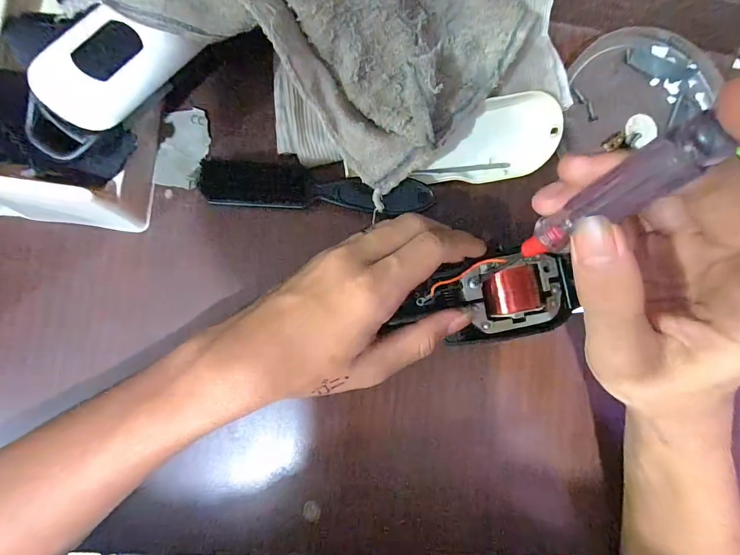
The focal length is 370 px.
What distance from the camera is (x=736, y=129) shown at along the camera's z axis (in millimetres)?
94

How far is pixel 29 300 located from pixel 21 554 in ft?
0.414

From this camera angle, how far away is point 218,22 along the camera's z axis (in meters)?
0.174

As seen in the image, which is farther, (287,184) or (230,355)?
(287,184)

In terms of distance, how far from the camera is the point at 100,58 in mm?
163

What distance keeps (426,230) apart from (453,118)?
0.073 metres

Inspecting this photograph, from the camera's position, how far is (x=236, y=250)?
23.3 centimetres

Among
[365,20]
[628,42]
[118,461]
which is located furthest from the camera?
[628,42]

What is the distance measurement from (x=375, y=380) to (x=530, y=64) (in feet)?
0.730

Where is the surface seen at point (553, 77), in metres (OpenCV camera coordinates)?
(0.119, -0.130, 0.244)

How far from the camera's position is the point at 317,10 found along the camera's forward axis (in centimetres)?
18.5

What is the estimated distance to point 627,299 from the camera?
5.25 inches

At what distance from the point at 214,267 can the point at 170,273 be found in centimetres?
2.5

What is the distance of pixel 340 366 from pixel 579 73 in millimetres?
267

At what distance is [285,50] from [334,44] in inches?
1.17

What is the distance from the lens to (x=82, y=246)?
0.716ft

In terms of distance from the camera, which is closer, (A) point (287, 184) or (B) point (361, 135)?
(B) point (361, 135)

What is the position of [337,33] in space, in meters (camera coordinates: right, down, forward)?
(-0.017, -0.127, 0.196)

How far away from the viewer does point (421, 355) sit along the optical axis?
0.654ft

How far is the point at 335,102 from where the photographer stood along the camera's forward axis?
0.208 meters

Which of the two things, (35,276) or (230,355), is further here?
(35,276)

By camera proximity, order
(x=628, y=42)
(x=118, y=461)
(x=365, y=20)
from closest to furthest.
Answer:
(x=118, y=461), (x=365, y=20), (x=628, y=42)

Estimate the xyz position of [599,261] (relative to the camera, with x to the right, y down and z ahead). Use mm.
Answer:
(83, -6, 135)
